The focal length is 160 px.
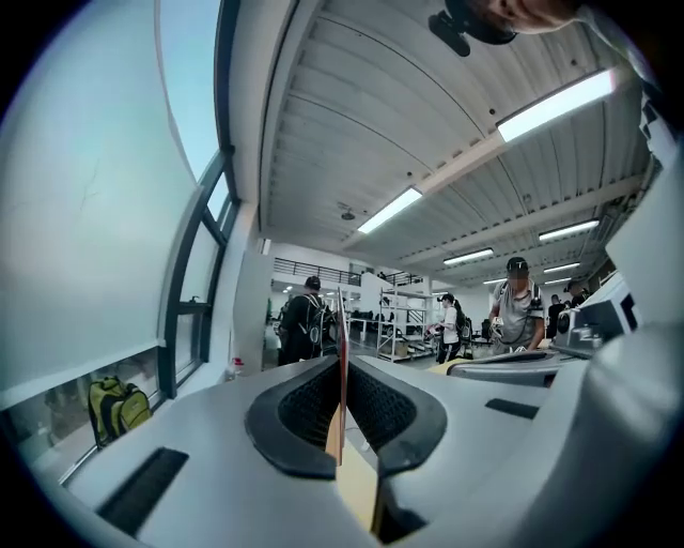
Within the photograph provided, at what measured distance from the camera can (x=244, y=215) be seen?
1.99 metres

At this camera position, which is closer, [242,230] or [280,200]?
[242,230]

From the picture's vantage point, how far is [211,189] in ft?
3.45

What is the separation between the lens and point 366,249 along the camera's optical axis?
411.0 cm

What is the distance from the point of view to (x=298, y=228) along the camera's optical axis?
3.32 metres

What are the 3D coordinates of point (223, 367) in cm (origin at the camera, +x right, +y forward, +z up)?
(-131.1, 147.4, -99.9)

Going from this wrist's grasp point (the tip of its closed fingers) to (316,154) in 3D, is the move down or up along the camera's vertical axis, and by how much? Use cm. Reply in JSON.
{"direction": "up", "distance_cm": 146.8}

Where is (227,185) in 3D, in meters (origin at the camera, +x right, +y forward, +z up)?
(-1.366, 1.576, 1.133)

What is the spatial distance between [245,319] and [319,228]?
2264 millimetres

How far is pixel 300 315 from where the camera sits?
1.60m

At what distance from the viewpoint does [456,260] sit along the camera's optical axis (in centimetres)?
319.7

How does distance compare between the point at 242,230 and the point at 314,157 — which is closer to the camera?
the point at 314,157

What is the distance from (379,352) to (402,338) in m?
0.74

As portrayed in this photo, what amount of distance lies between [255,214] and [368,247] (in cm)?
265.7

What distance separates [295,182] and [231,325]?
204.1 cm

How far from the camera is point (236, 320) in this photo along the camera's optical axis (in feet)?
5.66

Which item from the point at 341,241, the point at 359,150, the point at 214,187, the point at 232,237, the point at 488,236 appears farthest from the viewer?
the point at 341,241

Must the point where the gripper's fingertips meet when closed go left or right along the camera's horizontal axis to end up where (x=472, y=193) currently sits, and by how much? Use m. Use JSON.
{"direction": "right", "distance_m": 1.841}

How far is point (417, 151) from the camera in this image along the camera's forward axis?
4.491 ft

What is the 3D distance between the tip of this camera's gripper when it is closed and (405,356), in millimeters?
4304

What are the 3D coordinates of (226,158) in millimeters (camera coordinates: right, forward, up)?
(-1053, 1115, 1113)

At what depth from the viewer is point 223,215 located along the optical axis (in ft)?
5.88

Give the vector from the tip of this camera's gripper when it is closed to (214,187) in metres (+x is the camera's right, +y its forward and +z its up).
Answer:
(-1.094, 0.979, 0.845)

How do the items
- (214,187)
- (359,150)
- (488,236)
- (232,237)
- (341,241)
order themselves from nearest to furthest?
(214,187) < (359,150) < (232,237) < (488,236) < (341,241)

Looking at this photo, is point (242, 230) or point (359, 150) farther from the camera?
point (242, 230)

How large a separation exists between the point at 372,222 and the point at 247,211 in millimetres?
1785

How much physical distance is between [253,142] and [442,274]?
5.25m
